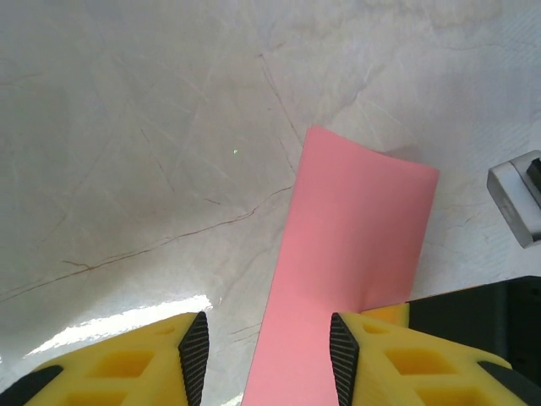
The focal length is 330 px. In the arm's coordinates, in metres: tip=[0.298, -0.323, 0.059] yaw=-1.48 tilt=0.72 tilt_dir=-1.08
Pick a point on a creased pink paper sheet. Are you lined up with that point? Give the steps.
Creased pink paper sheet: pixel (361, 202)
Spot straight below the gripper: (200, 283)
Error right in the picture ≈ 0.092 m
Error up in the picture ≈ 0.020 m
Picture right, in the arm's axes = (cos(yaw), sin(yaw)) = (cos(-1.48), sin(-1.48)) = (0.091, -0.996)
Picture up, in the arm's axes = (-sin(yaw), cos(yaw)) = (0.996, 0.091)
Move = error right * picture right + error up * picture up = 0.092 * (0.091, -0.996) + 0.020 * (0.996, 0.091) = (0.028, -0.090) m
Target = tip + move = (0.298, -0.323) + (0.028, -0.090) = (0.326, -0.413) m
Length of the move = sqrt(0.028^2 + (-0.090)^2) = 0.094 m
Lined up (within 0.02 m)? 0.094 >= 0.02, so no
